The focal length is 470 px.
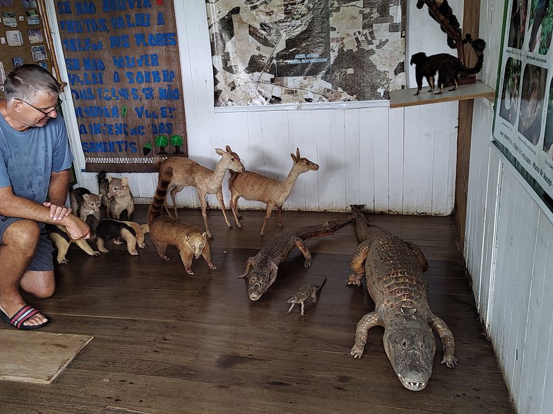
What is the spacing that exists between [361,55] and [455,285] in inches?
86.7

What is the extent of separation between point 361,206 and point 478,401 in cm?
233

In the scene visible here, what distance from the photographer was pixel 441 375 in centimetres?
235

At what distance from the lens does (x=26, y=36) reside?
4548 millimetres

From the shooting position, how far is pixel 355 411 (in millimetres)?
2147

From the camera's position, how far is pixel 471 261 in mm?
3227

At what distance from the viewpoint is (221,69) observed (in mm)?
4633

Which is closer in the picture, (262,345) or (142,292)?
(262,345)

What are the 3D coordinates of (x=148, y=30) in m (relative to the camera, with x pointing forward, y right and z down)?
(4.64, -1.27, -1.76)

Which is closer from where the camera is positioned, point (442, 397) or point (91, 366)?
point (442, 397)

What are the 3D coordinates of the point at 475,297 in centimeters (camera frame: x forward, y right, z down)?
(302, 128, 59)

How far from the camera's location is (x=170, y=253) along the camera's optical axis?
4.09 metres

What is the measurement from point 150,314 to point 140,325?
4.9 inches

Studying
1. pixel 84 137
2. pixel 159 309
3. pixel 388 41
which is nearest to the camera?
pixel 159 309

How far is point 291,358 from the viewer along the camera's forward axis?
101 inches

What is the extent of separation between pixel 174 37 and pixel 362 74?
1.89m

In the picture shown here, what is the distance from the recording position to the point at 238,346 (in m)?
2.69

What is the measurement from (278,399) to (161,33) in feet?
12.3

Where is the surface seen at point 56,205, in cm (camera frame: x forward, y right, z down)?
(302, -143, -1)

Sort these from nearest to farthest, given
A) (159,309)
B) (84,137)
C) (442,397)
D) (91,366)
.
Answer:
(442,397) → (91,366) → (159,309) → (84,137)

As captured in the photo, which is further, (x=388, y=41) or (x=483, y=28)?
(x=388, y=41)

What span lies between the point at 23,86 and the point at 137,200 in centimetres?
270

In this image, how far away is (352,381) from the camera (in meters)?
2.34
